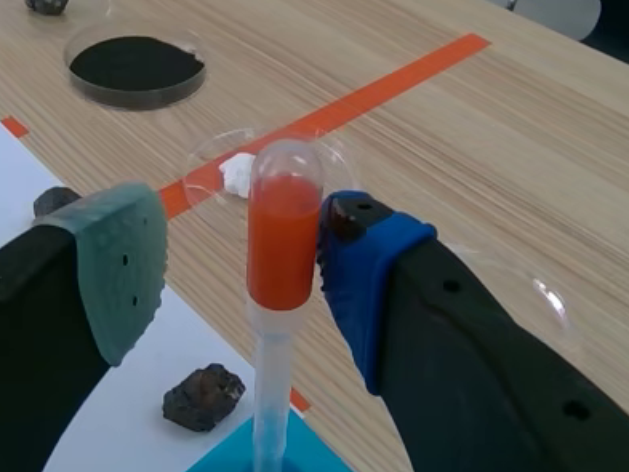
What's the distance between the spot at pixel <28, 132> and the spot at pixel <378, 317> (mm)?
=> ~312 millimetres.
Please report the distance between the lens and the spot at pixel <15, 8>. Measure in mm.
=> ~428 millimetres.
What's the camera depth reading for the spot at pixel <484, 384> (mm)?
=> ~64 millimetres.
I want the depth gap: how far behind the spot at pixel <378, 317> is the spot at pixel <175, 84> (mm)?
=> ~296 millimetres.
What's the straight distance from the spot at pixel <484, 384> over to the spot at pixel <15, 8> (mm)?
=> ~465 millimetres.
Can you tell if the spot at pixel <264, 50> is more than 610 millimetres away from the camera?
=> No.
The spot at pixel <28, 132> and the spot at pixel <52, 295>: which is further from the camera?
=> The spot at pixel <28, 132>.
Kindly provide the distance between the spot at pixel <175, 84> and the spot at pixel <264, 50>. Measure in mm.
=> ~77 millimetres.
